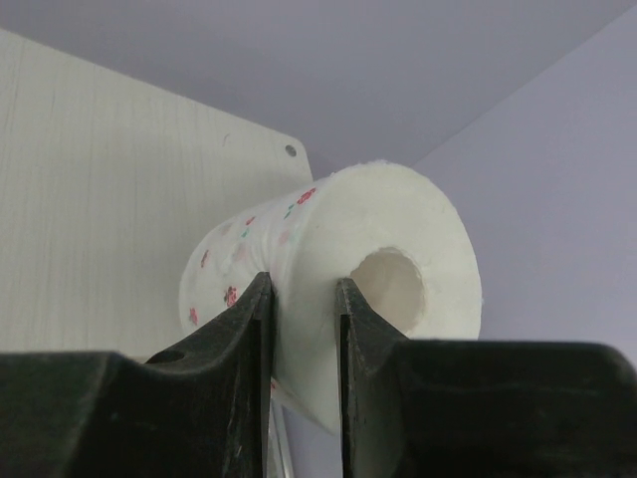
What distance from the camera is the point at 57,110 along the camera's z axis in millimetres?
230

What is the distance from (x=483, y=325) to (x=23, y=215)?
1.405 ft

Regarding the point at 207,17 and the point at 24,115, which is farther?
the point at 207,17

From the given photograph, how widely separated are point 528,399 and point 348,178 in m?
0.110

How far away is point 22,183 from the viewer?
0.649 ft

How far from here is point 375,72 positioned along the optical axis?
388 mm

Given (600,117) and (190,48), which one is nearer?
(190,48)

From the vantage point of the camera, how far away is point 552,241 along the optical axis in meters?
0.402

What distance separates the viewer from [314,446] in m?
0.605

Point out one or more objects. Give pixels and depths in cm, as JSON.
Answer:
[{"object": "shelf", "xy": [99, 179], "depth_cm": 22.6}, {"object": "pink-print paper towel roll", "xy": [328, 223], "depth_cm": 13.3}]

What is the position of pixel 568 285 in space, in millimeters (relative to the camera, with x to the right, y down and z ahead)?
(242, 49, 386)

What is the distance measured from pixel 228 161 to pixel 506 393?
0.295 metres

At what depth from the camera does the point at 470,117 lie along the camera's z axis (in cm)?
47.8

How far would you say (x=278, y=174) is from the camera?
0.336 metres

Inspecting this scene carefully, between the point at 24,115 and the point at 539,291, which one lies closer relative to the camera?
the point at 24,115

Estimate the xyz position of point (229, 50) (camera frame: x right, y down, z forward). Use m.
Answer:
(-0.083, -0.159, 0.333)

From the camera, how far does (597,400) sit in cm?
3.1

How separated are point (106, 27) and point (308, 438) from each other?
0.594 m
